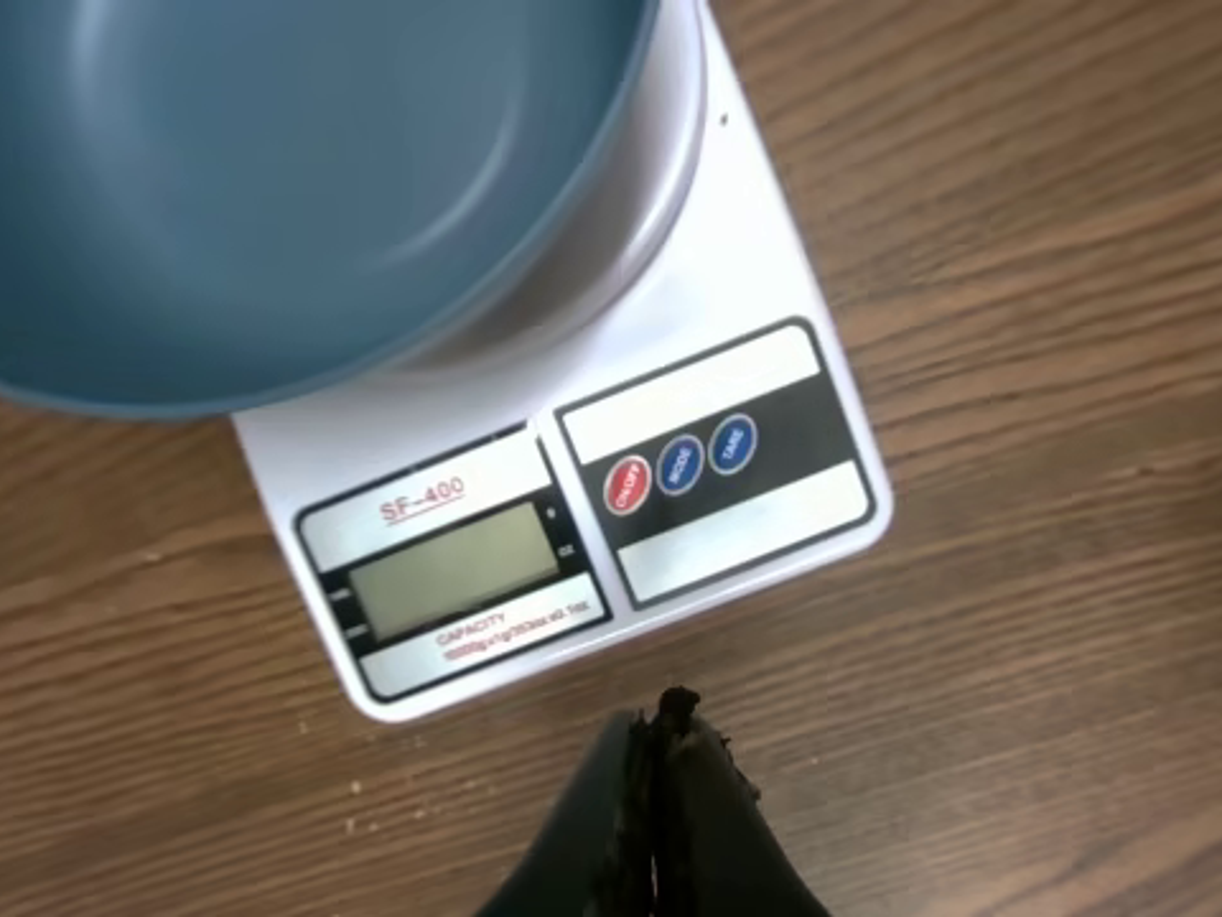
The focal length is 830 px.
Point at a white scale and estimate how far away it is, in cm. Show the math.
Position in the image: (553, 485)
Edges: (252, 475), (805, 259)
Apparent span = sqrt((805 - 252)**2 + (475 - 259)**2) = 594 px
Real span ~ 15.0 cm
Distance from the camera = focal length * real span / apparent span = 830 * 15.0 / 594 = 21.0 cm
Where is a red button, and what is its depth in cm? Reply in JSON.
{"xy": [627, 485], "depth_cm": 21.0}
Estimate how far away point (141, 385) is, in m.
0.149
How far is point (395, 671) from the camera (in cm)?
21.5
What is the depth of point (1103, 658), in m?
0.224
